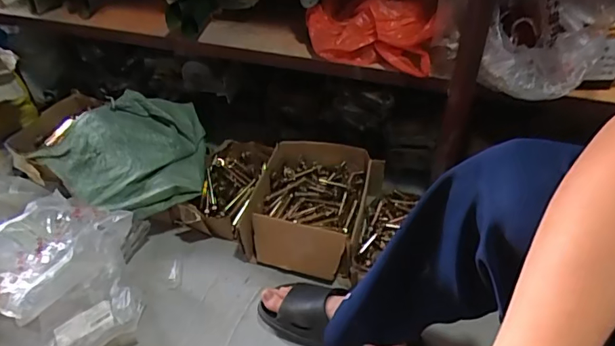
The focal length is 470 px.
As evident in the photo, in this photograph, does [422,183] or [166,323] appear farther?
[422,183]

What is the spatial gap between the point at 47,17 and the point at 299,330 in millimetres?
865

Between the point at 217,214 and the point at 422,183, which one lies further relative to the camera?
the point at 422,183

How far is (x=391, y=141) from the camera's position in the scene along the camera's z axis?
105.7 cm

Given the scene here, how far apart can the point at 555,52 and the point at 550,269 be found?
51.9 cm

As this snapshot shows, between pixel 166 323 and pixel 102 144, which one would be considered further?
pixel 102 144

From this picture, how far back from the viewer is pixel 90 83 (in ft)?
4.132

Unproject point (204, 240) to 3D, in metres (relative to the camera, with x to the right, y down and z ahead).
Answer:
(-0.212, 0.140, 0.973)

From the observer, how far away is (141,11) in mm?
1003

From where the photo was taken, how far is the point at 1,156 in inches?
42.08

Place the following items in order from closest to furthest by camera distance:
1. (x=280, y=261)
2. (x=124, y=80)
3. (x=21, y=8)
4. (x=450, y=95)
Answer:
(x=450, y=95), (x=280, y=261), (x=21, y=8), (x=124, y=80)

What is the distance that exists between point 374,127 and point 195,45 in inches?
16.57

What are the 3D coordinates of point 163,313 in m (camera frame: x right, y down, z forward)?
(-0.262, 0.255, 0.856)

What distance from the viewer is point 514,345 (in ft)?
1.018

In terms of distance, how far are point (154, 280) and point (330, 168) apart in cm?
42.2

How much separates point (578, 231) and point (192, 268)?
0.747 meters

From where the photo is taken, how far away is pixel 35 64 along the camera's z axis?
1.220m

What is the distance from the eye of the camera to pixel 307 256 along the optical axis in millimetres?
881

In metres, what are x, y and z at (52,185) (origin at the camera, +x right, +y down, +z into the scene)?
(-0.529, 0.027, 0.970)

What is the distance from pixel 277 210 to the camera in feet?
3.202

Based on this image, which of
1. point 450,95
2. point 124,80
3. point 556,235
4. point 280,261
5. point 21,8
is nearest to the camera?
point 556,235

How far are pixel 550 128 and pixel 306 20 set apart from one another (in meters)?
0.492

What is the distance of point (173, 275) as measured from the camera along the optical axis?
909 mm
